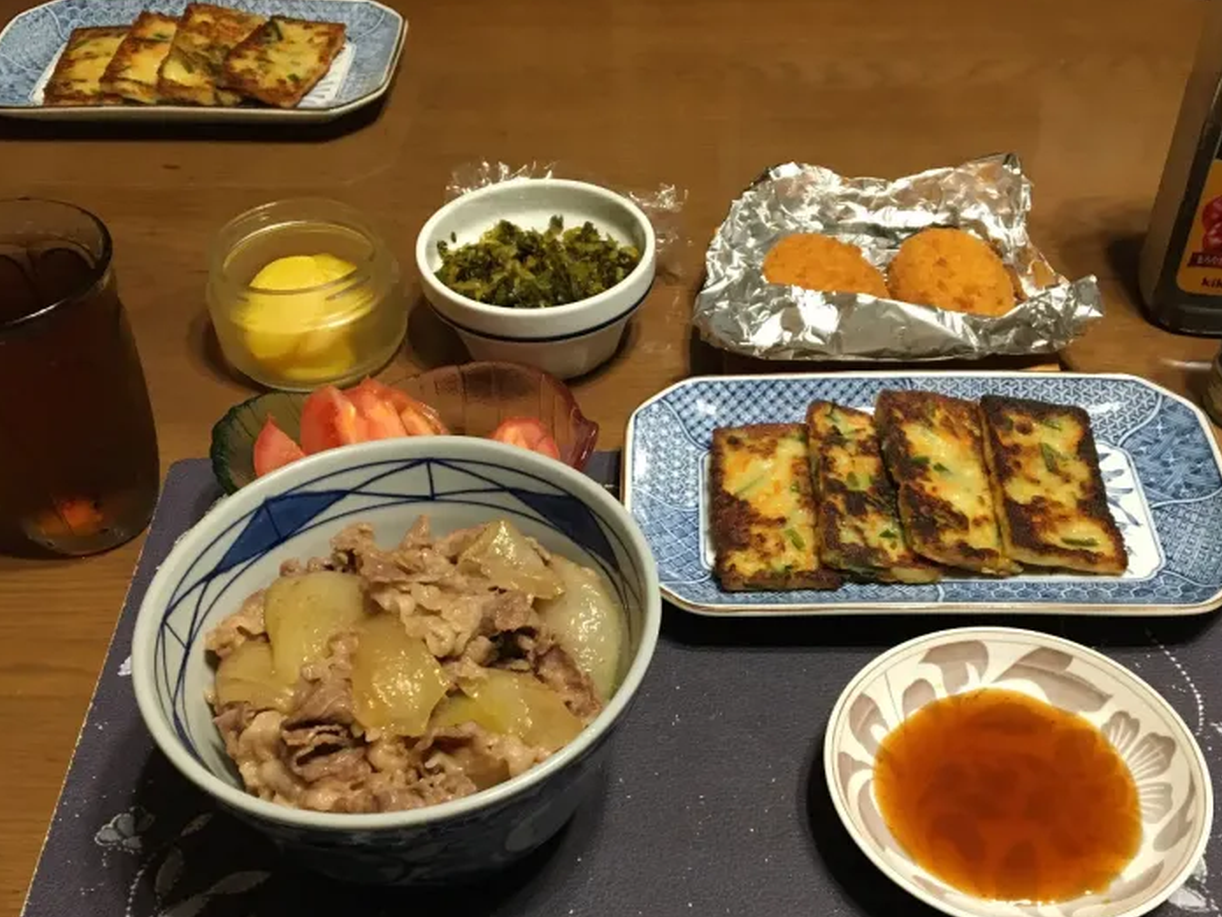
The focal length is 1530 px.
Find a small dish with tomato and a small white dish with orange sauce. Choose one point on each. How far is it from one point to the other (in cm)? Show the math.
Small dish with tomato: at (404, 415), depth ≈ 55.5 cm
Small white dish with orange sauce: at (1019, 782), depth ≈ 48.9 cm
Gap across the image ≈ 24.3 cm
Depth gap = 55.5 - 48.9 = 6.6 cm
Total distance = sqrt(gap across the image^2 + depth gap^2) = sqrt(24.3^2 + 6.6^2) = 25.2 cm
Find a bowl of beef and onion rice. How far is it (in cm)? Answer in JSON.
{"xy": [401, 654], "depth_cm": 43.1}
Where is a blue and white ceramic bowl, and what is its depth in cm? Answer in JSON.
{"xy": [390, 512], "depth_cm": 47.9}
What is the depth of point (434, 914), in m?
0.460
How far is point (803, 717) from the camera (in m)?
0.513
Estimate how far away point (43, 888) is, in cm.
47.0
